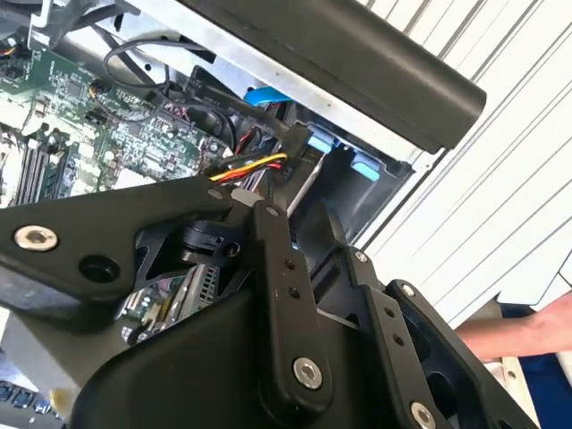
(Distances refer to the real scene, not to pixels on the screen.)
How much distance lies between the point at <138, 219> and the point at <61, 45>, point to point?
12 inches

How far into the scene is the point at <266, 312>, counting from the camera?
3 inches

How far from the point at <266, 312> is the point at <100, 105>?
12 inches

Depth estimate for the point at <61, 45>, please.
12 inches

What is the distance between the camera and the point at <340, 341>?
3 inches

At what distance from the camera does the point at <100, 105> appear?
13 inches

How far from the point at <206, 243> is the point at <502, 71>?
13 inches

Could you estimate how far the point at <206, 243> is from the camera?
4 inches

